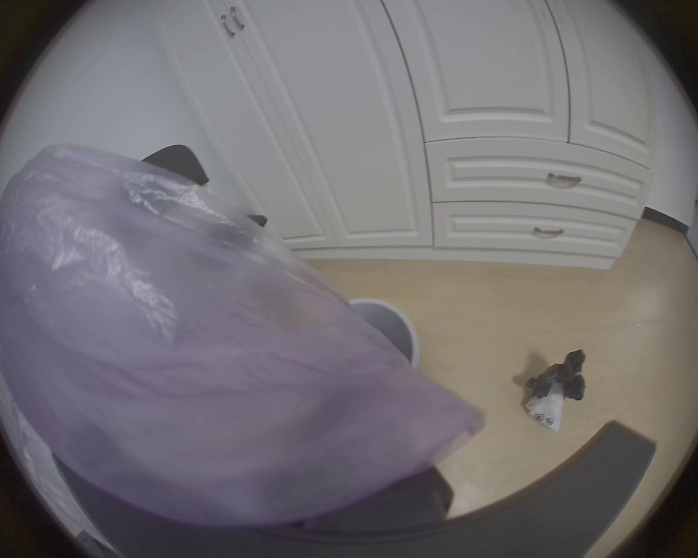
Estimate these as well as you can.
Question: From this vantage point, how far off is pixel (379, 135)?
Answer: 43.9 centimetres

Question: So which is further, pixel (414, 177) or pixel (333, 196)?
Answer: Pixel (333, 196)

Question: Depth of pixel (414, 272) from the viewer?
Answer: 71.6 centimetres

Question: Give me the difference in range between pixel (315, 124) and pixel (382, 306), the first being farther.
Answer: 8.7 centimetres

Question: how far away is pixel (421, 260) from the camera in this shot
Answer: 74.5 centimetres

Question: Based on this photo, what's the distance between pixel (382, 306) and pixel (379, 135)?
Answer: 45.5 centimetres

